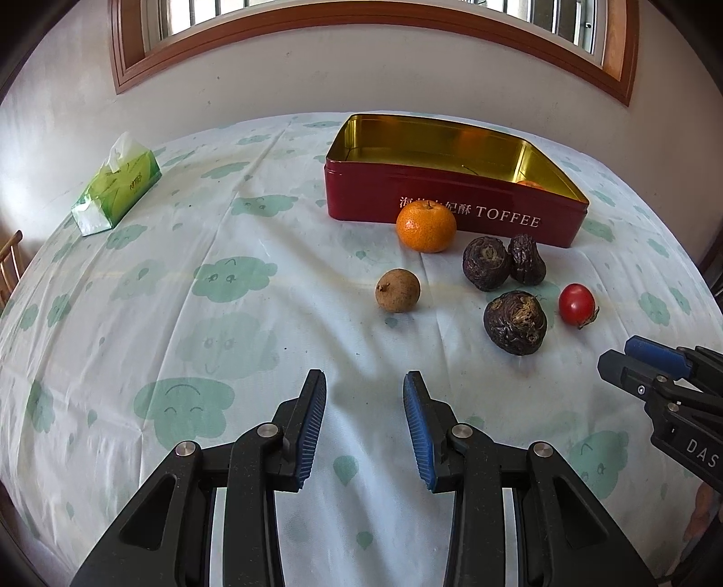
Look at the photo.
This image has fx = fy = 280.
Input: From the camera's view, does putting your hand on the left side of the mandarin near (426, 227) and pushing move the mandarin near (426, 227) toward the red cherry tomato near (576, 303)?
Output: yes
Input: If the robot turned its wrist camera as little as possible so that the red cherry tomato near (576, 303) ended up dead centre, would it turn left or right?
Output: right
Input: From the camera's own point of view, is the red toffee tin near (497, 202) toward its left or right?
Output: right
